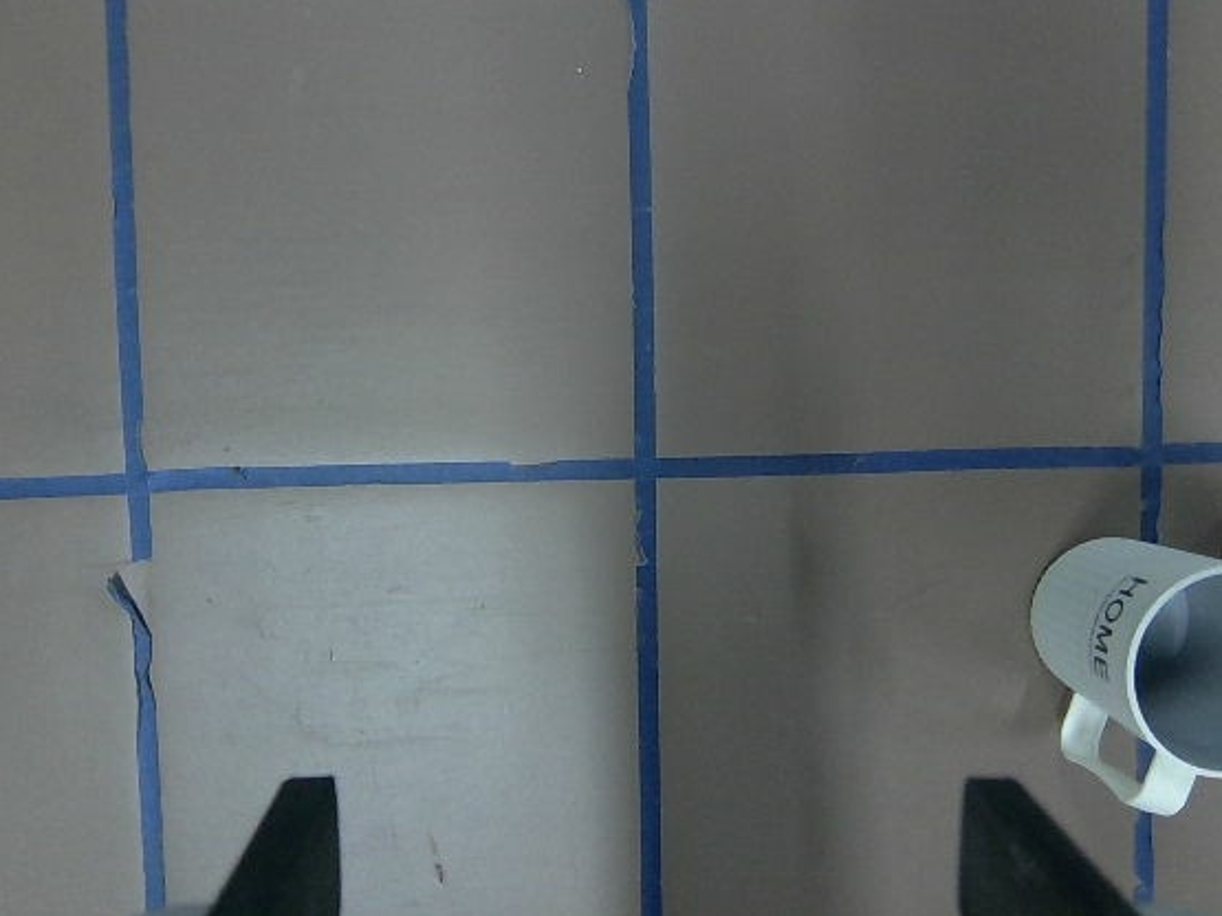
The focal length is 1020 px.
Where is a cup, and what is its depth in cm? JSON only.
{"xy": [1170, 674], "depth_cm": 47.2}
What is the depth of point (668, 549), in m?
0.483
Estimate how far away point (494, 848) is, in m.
0.492
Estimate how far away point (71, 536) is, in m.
0.481
